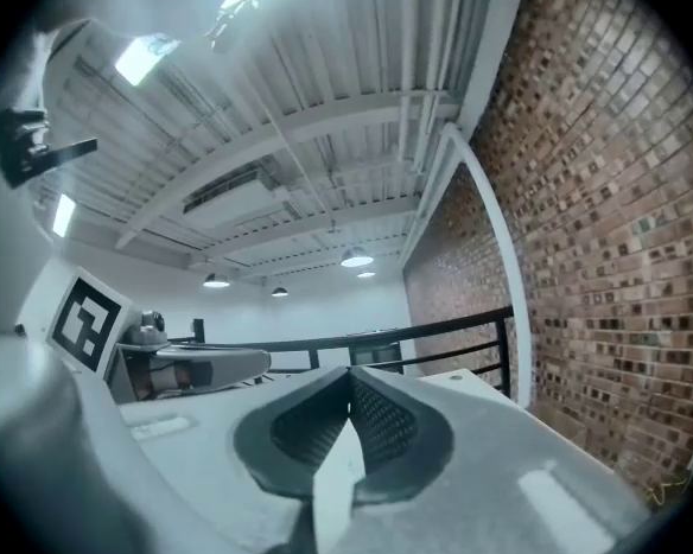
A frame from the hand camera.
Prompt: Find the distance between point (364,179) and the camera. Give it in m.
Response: 2.493

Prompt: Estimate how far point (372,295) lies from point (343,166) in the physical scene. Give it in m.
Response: 4.069

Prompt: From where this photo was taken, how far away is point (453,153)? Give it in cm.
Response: 147.1

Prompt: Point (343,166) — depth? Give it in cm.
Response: 208.6

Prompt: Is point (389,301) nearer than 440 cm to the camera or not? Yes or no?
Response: No.

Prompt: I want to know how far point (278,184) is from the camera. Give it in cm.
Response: 217.6

